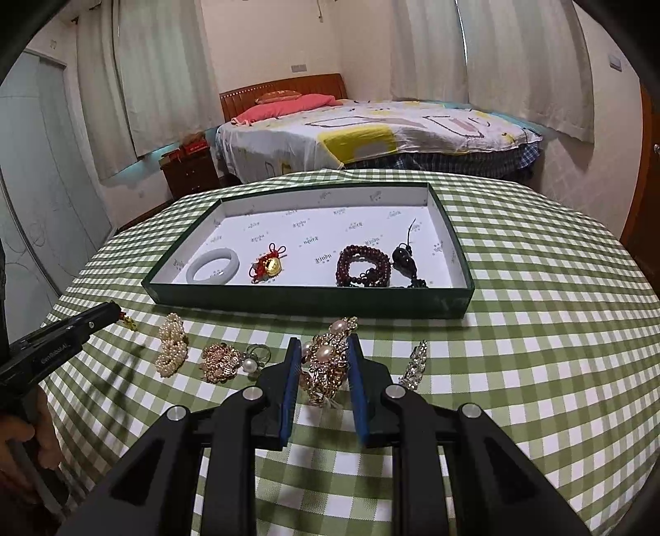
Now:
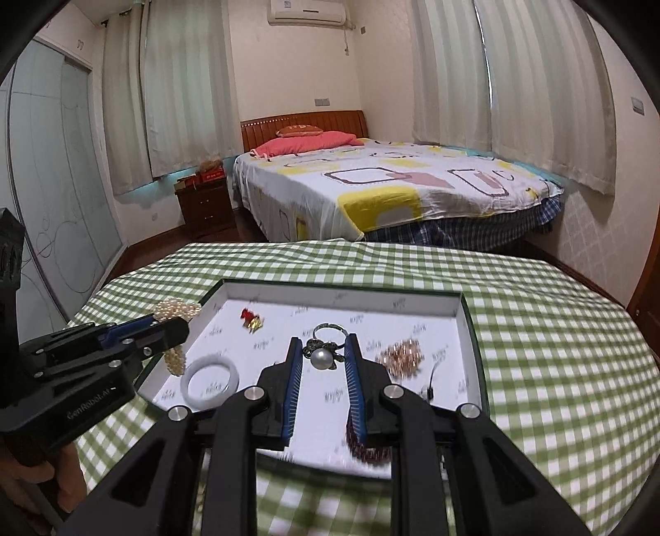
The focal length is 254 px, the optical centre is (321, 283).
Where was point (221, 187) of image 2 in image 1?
[205, 157]
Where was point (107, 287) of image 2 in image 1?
[109, 243]
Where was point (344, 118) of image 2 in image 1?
[322, 82]
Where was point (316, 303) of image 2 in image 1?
[303, 206]
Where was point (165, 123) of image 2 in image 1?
[145, 103]
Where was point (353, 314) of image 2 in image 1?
[336, 209]
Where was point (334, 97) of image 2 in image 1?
[311, 62]
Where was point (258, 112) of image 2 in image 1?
[236, 83]
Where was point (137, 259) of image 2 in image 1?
hidden
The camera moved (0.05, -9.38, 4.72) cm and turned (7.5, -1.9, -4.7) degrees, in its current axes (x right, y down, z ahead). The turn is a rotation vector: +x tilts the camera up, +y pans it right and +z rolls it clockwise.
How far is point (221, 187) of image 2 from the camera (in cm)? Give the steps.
Match in image 1: (205, 157)
Lens distortion: too large to triangulate
Depth ≈ 188.7 cm
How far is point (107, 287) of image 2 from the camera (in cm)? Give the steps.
Match in image 1: (109, 243)
Lens distortion: too large to triangulate
Depth ≈ 44.6 cm
